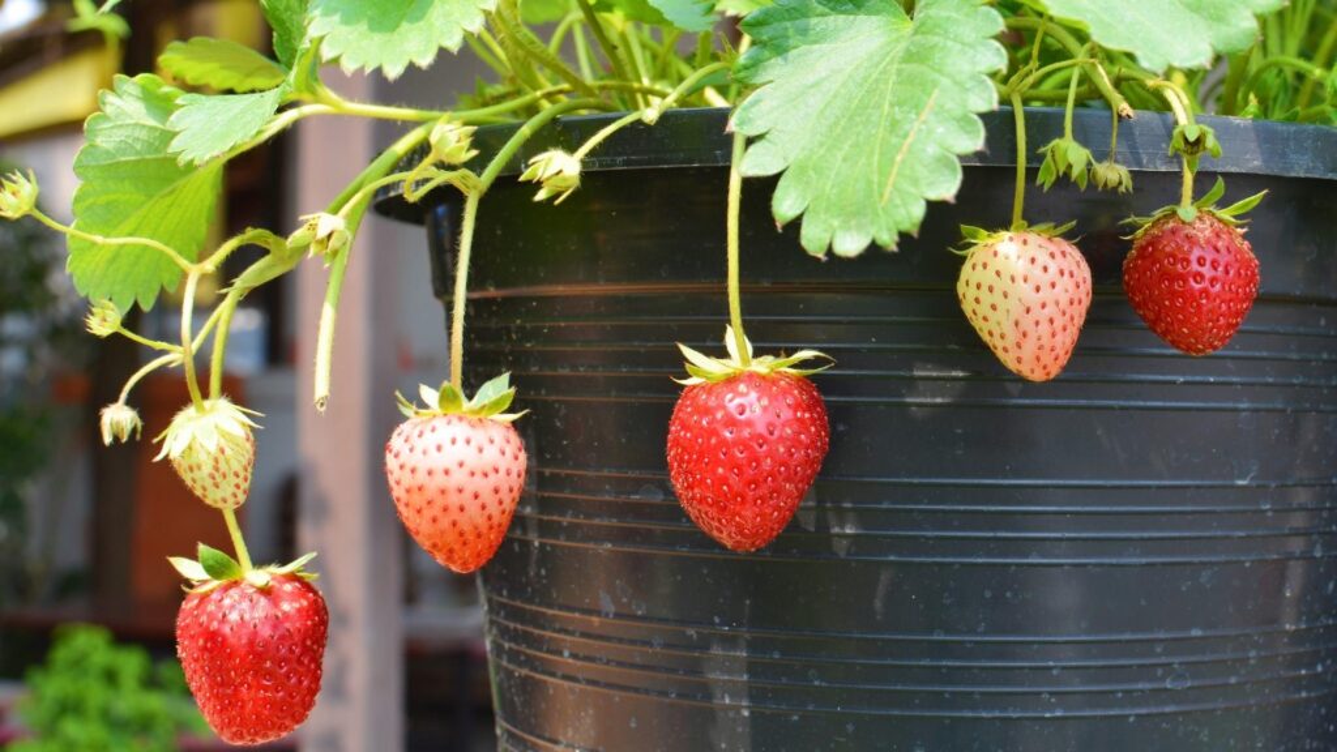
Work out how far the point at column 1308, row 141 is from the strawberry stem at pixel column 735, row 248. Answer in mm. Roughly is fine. roughly 121 millimetres
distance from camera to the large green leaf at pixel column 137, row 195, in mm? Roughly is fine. roughly 495 millimetres
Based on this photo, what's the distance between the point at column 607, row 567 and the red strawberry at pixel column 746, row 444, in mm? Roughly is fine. roughly 69 millimetres
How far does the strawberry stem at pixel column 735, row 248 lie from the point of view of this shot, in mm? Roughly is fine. roughly 409 millimetres
